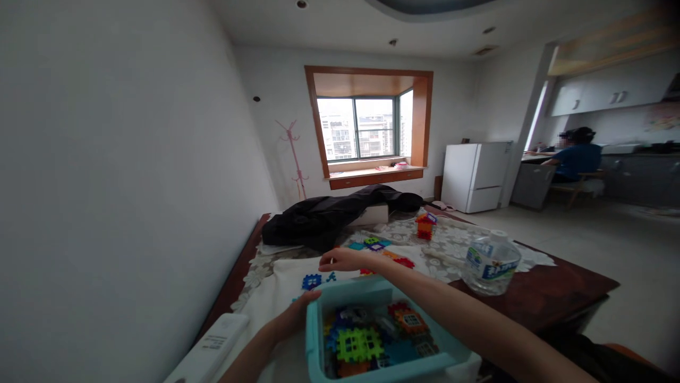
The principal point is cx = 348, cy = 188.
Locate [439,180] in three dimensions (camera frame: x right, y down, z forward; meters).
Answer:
(1.511, -0.175, 2.802)

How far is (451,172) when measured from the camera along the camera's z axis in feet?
8.112

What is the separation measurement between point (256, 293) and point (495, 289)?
0.640 metres

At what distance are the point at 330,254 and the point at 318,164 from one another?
174.5cm

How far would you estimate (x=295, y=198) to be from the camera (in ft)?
6.638

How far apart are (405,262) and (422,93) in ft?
8.782

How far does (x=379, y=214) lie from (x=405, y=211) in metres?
0.229

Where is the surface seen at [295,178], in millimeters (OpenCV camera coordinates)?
(-600, -143, 1886)

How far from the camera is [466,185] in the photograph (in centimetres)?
232.8

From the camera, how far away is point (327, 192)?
2.327 m

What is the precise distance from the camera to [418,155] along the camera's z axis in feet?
8.884

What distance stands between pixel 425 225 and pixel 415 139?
2.429 metres

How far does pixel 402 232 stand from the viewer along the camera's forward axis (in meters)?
0.741

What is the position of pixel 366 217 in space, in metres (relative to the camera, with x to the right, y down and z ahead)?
(0.083, 0.178, 0.771)

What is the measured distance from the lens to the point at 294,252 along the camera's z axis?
66.7 cm

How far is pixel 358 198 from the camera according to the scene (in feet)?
2.643

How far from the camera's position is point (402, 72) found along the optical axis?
6.284 feet

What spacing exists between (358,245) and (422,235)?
0.868 feet
